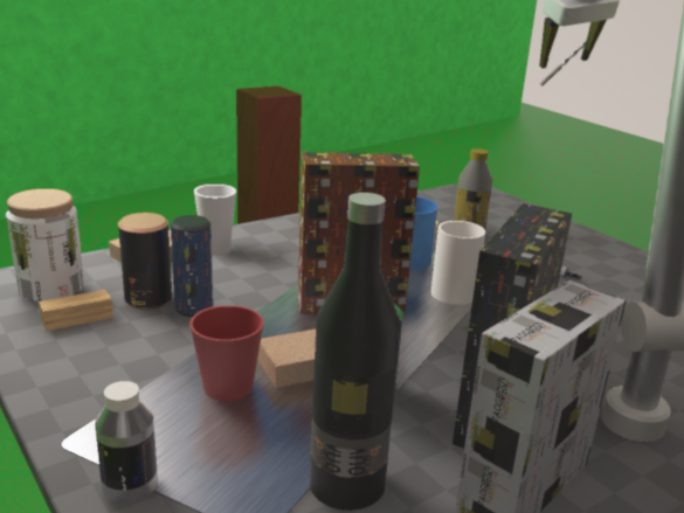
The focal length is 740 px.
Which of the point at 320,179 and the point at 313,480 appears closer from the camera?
the point at 313,480

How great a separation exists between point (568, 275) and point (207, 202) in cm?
59.7

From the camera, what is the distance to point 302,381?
2.935 feet

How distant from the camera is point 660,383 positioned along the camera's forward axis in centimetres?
80.3

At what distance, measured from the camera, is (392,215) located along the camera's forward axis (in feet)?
3.31

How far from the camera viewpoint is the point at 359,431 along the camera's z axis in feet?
2.18

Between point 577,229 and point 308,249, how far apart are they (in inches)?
25.56

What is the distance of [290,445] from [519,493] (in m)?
0.25

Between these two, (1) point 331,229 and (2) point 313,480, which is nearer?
(2) point 313,480

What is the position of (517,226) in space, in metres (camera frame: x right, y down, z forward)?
(0.184, -0.032, 0.772)

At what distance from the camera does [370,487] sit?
0.70 m

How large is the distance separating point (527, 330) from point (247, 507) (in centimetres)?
31.2

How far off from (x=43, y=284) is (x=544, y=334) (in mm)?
710

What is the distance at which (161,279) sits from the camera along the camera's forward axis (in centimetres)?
103.9

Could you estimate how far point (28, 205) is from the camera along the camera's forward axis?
100.5 cm

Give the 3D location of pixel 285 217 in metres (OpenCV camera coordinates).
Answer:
(-0.105, -0.072, 1.399)

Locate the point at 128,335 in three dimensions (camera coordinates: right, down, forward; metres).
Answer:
(-0.280, 0.104, 0.981)

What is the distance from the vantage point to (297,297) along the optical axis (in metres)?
1.10

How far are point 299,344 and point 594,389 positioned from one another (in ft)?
1.19

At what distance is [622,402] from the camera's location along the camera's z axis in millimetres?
830
